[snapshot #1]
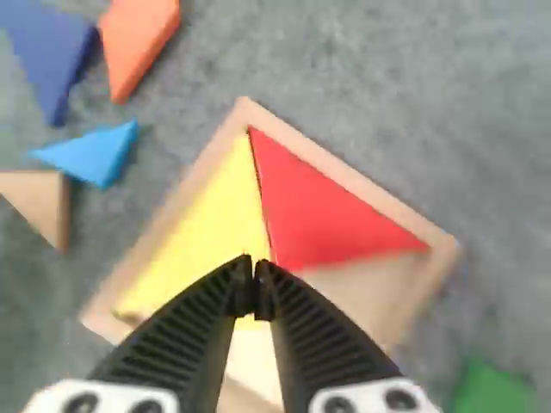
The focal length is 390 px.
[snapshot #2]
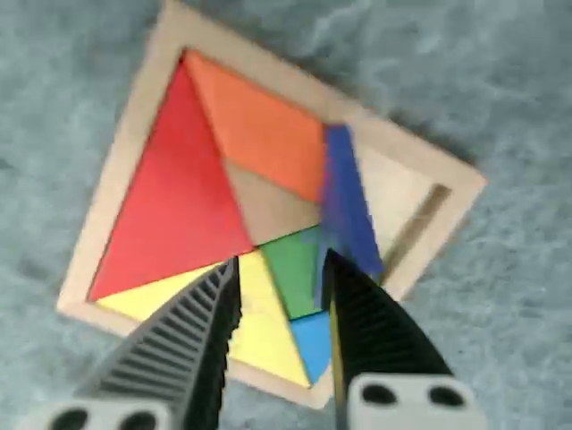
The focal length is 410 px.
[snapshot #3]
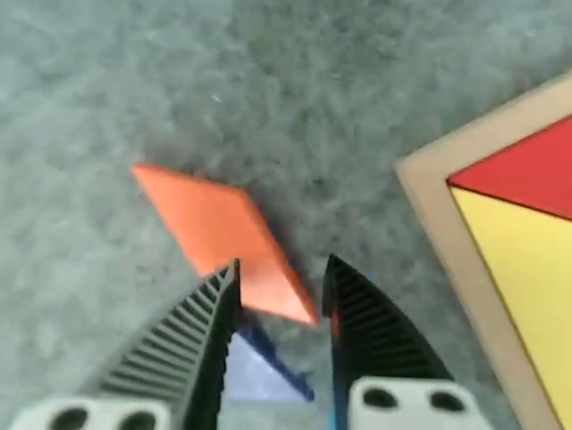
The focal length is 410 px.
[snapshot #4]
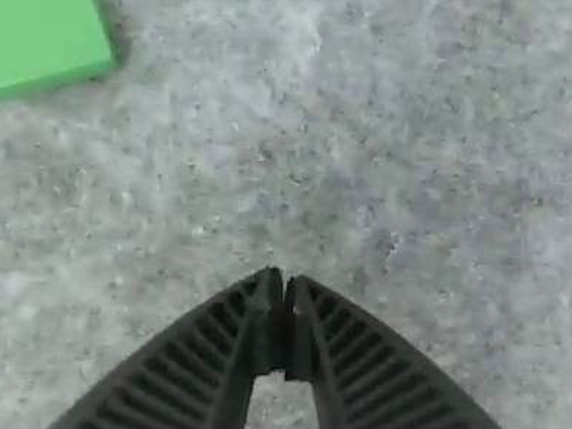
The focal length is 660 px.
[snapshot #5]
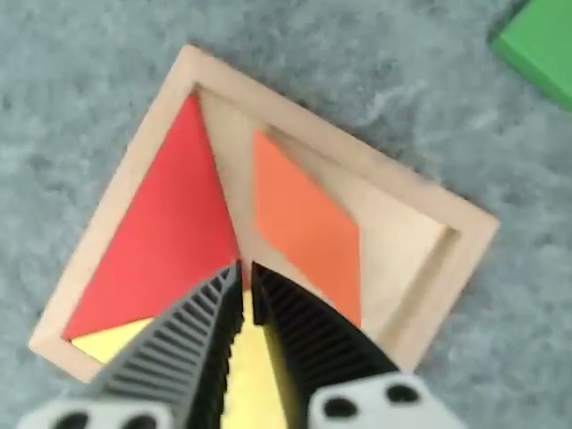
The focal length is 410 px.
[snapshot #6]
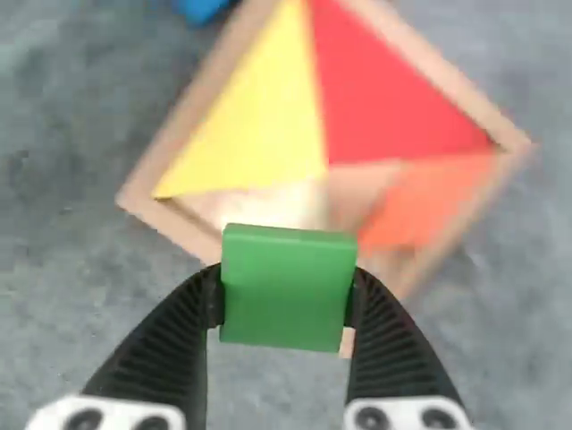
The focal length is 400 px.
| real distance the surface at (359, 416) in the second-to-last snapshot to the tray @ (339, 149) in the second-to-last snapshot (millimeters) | 78 |
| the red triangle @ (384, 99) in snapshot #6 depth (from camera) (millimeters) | 162 |
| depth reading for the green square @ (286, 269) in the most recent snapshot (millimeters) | 113 |
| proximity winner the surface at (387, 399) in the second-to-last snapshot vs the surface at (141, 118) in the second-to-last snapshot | surface at (387, 399) in the second-to-last snapshot |
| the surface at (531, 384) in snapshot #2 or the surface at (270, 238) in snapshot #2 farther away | surface at (531, 384) in snapshot #2 |
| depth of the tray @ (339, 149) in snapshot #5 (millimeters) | 125 |
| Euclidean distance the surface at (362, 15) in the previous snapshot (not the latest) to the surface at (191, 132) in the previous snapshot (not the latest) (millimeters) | 64 |
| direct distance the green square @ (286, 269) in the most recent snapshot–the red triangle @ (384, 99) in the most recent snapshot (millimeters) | 87 |
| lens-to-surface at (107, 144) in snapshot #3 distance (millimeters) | 129 |
